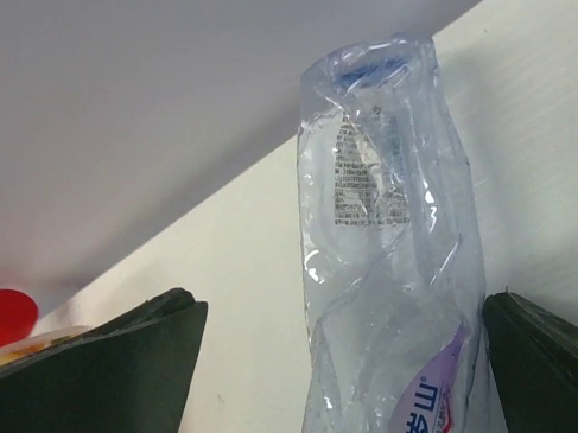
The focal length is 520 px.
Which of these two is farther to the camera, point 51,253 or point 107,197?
point 51,253

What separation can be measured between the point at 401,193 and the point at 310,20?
2.56 inches

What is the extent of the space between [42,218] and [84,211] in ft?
0.06

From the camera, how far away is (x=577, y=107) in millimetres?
132

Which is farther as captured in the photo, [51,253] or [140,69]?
[51,253]

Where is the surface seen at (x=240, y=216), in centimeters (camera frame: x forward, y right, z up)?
(22.3, -2.0, 0.0)

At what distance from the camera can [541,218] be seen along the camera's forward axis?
135mm

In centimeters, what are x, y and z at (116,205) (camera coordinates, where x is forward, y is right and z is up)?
(24.8, -7.8, 0.5)

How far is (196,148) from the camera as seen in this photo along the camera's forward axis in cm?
22.1

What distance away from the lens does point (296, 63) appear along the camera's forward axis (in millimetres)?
182

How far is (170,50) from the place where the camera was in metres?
0.17

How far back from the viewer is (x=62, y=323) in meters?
0.32

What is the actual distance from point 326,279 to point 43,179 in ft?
0.43

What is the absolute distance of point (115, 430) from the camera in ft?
0.32

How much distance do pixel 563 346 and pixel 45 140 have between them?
180mm

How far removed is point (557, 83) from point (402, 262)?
66 millimetres

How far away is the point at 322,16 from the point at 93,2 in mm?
65

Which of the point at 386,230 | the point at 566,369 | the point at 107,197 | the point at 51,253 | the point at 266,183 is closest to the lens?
the point at 566,369

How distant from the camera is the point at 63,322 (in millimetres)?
320

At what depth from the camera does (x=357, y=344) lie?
142 millimetres

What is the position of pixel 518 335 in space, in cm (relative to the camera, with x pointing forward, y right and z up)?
(11.5, 5.4, -2.8)

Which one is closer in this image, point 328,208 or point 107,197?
point 328,208

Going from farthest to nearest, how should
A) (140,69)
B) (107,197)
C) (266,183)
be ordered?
(107,197) → (266,183) → (140,69)
